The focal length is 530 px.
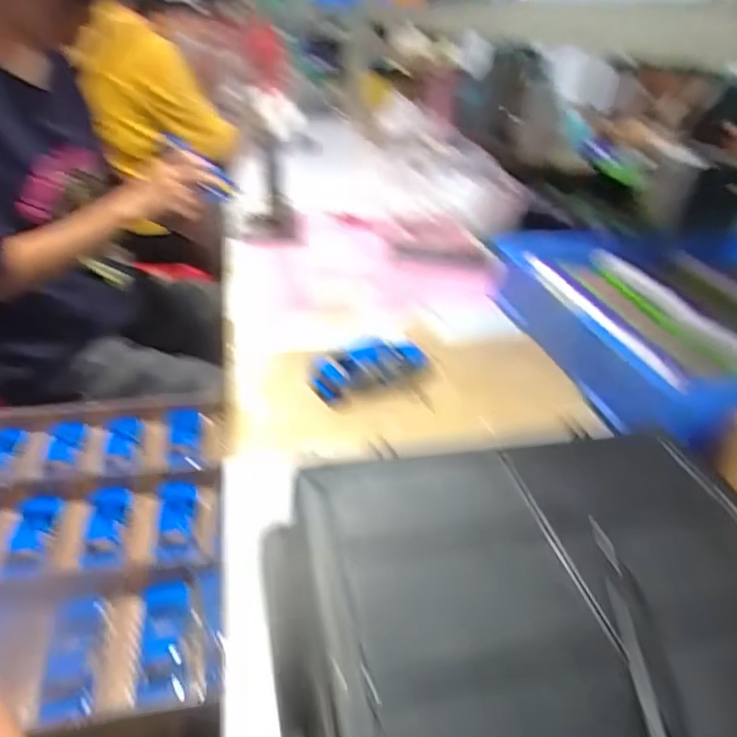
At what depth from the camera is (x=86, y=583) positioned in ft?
1.91

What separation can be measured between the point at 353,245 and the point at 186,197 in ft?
0.90

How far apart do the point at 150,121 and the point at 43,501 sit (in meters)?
0.94

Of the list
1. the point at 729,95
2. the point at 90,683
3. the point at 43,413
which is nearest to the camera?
the point at 90,683

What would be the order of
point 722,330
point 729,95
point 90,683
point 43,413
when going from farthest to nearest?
point 729,95 → point 43,413 → point 722,330 → point 90,683

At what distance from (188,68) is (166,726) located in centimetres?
129.5

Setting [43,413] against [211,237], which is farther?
[211,237]

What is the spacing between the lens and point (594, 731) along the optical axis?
21.8 centimetres

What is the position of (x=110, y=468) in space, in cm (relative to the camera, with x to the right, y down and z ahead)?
(-34.2, 13.3, 70.1)

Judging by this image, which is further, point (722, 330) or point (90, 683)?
point (722, 330)

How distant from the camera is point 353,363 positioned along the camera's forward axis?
0.56 metres

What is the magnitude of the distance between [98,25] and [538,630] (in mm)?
956

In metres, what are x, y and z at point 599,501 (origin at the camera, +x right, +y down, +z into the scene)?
(0.140, 0.081, 0.321)

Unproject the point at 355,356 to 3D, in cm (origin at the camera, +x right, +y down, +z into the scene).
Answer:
(-1.4, -1.2, 56.1)

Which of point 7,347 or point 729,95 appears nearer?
point 7,347

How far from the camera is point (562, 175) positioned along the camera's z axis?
1355 mm

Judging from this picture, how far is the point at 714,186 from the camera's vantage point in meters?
1.14

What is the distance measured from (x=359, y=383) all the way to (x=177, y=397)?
40.7 cm

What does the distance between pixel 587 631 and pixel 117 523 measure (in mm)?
580

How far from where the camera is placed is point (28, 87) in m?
0.80

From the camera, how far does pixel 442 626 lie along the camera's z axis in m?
0.25

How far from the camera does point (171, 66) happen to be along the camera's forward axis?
47.79 inches

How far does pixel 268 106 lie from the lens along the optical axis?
2.654 ft
